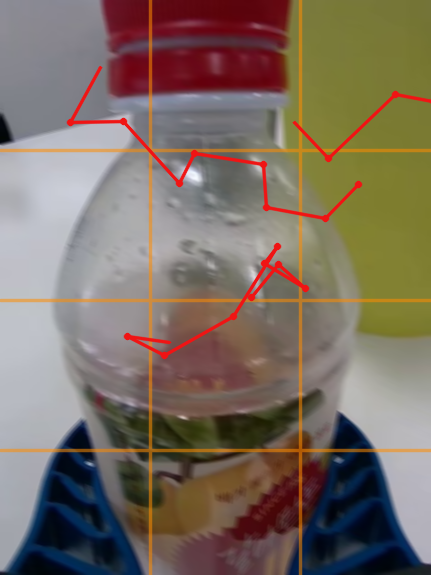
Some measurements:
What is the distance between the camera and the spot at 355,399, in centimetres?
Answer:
23.0
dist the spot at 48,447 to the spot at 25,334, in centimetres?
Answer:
12.1
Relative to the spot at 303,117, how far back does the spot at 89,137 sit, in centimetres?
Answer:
68.2
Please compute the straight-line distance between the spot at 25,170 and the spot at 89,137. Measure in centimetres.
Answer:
24.7
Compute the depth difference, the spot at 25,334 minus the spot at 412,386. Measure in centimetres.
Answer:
7.3
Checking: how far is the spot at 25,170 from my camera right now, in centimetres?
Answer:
69.8
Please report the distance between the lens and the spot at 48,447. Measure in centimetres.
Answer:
22.0
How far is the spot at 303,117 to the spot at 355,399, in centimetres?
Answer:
17.9
